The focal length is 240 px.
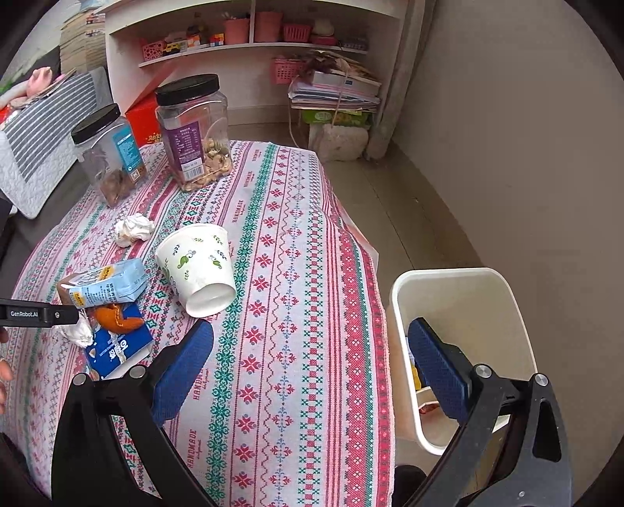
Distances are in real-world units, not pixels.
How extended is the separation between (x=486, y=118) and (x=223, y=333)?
2.474 feet

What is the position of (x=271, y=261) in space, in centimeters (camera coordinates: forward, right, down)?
(26.9, -4.6, 0.8)

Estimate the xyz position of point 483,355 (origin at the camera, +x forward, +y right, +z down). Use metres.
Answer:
(0.307, 0.293, 0.173)

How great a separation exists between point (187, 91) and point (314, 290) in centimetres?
29.4

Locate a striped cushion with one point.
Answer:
[43,144]

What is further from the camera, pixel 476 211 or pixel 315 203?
pixel 476 211

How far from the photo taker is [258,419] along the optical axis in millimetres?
169

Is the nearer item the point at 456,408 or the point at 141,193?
the point at 456,408

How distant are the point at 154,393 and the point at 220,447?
6.20 inches

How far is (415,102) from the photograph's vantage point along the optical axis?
0.719 metres

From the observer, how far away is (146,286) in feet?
0.729

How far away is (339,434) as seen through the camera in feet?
0.548

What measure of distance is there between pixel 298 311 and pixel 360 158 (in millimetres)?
855

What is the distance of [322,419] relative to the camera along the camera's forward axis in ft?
0.576

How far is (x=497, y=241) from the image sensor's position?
493 millimetres

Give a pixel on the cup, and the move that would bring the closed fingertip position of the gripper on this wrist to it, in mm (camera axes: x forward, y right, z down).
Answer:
[199,265], offset (71, -103, -26)

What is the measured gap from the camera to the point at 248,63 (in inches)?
32.60

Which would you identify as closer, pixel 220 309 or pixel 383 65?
pixel 220 309

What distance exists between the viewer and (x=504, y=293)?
0.283 m

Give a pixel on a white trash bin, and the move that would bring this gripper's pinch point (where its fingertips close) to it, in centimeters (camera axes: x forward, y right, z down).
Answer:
(468, 335), offset (22.2, 28.3, 11.1)
